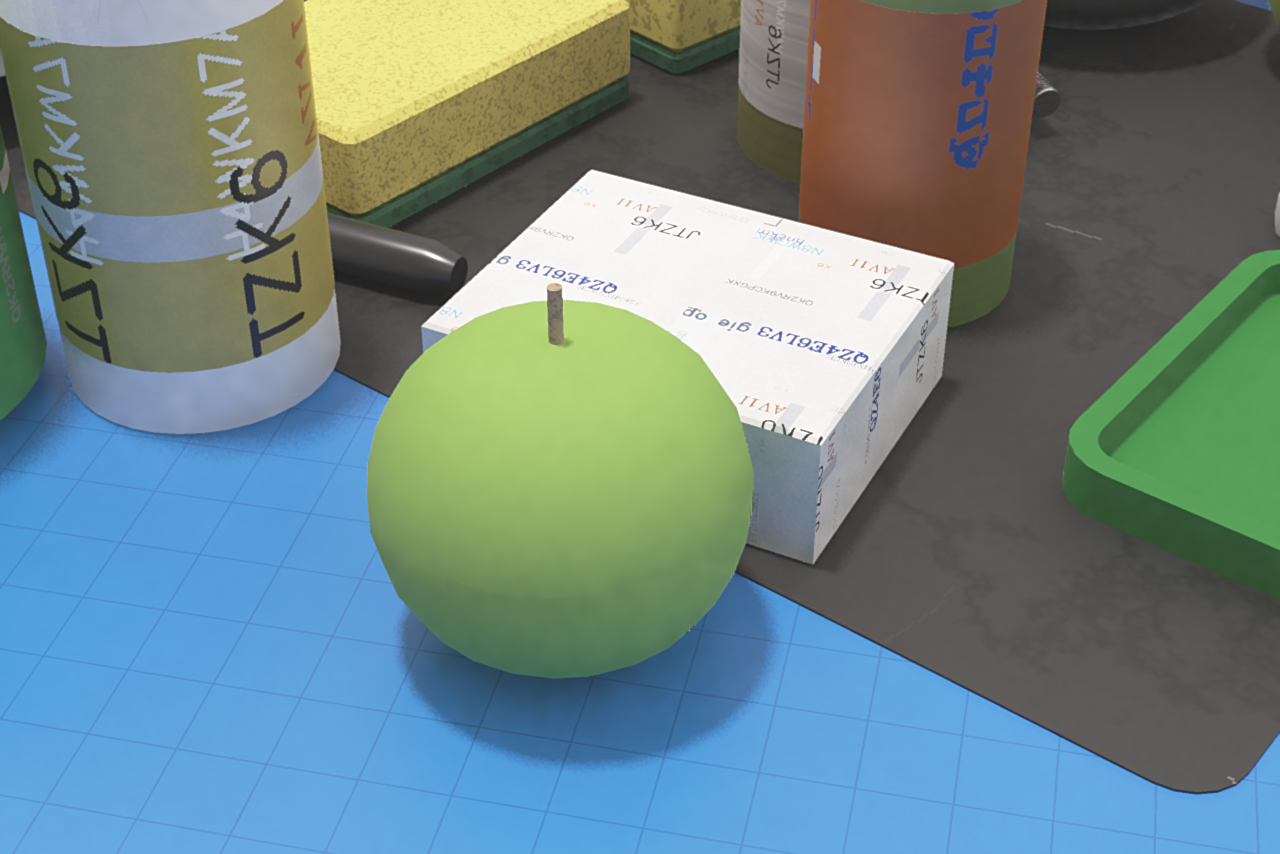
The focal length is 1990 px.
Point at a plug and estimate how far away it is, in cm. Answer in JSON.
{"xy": [394, 257], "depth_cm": 43.4}
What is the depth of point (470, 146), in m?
0.47
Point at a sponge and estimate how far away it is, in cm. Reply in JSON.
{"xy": [452, 91], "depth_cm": 46.1}
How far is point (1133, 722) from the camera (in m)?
0.33
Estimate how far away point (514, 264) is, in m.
0.40
